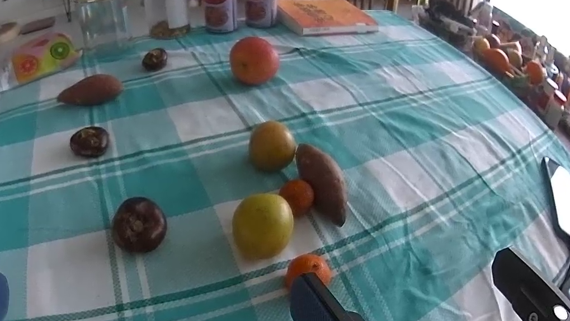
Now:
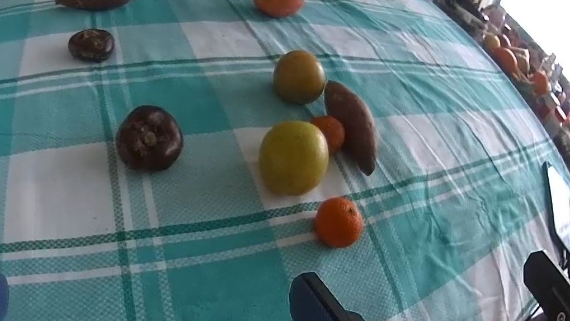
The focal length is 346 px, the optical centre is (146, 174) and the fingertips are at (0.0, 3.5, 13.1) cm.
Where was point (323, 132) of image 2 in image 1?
[287, 199]
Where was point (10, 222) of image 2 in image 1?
[31, 301]
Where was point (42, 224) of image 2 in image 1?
[57, 303]
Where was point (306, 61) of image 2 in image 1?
[275, 132]
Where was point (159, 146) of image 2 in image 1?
[145, 231]
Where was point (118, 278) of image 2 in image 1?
out of view
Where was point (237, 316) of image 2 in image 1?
out of view
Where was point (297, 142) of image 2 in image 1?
[259, 213]
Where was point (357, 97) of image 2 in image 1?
[324, 156]
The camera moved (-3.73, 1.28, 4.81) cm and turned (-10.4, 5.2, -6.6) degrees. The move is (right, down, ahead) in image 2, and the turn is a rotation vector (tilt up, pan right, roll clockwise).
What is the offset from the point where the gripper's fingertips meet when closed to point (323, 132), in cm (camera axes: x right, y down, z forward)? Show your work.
Same point in image 1: (287, 199)
Lens distortion: too large to triangulate
Estimated depth ≈ 24.2 cm
Right of the camera ≈ 13.7 cm
Down from the camera ≈ -3.3 cm
From the fingertips = (right, down, depth) − fingertips = (13.7, -3.3, 24.2) − (0.0, 3.5, 13.1) = (13.7, -6.8, 11.1) cm
Between the fingers? no
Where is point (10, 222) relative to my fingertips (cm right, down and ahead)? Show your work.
Same point in image 1: (31, 301)
Lens distortion: too large to triangulate
Estimated depth ≈ 22.0 cm
Right of the camera ≈ -9.2 cm
Down from the camera ≈ 3.2 cm
From the fingertips = (right, down, depth) − fingertips = (-9.2, 3.2, 22.0) − (0.0, 3.5, 13.1) = (-9.2, -0.3, 8.9) cm
Between the fingers? no
